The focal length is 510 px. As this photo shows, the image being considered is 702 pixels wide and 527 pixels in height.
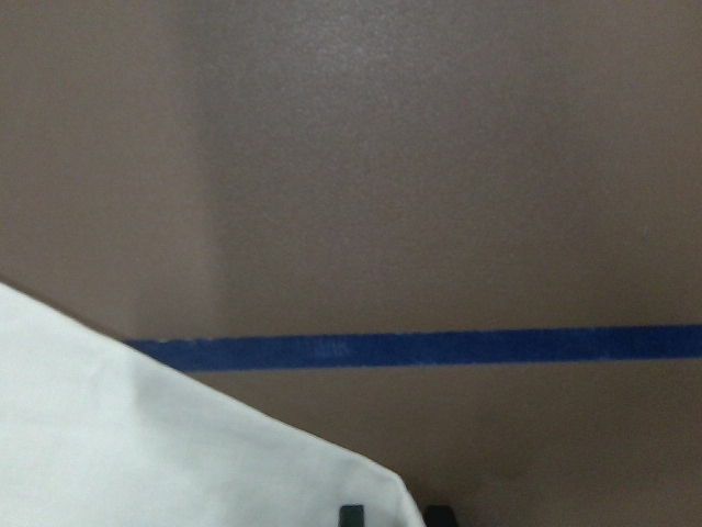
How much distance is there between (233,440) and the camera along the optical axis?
0.149m

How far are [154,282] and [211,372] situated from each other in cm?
3.1

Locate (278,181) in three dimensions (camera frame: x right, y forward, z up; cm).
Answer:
(-2.2, 14.7, 2.3)

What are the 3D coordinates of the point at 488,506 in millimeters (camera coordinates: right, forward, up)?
(41, 152, -74)

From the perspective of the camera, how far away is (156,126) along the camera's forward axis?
0.481 feet

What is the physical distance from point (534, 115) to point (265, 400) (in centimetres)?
11.5

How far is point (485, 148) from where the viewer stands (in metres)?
0.147

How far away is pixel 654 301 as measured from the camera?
0.149 metres

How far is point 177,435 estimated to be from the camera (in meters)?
0.149

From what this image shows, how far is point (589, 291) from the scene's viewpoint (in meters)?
0.149

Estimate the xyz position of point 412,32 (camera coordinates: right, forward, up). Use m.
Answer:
(0.017, 0.145, 0.066)

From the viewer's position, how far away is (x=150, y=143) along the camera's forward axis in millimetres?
147

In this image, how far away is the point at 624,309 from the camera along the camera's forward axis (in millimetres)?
149

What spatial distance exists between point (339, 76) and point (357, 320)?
0.071 m

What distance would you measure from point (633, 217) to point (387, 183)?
73 millimetres

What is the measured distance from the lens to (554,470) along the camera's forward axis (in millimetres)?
152

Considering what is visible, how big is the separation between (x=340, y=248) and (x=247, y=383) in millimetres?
49

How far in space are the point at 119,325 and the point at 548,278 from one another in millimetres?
127
